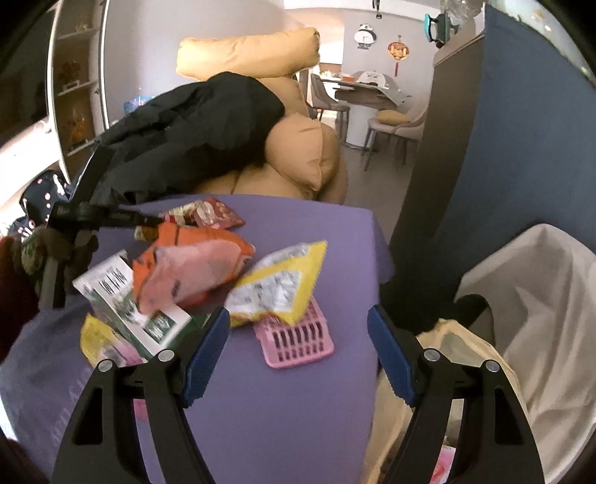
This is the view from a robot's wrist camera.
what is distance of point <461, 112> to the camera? 23.4 cm
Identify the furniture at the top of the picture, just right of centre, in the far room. It is a table with chairs around it.
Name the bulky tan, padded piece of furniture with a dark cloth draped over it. It is an armchair or sofa.
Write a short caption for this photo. A gripper's view of a cluttered table in a home, with a padded armchair behind it.
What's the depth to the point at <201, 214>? 32.3 cm
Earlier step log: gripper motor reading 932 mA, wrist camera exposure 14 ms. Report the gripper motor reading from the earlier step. 932 mA
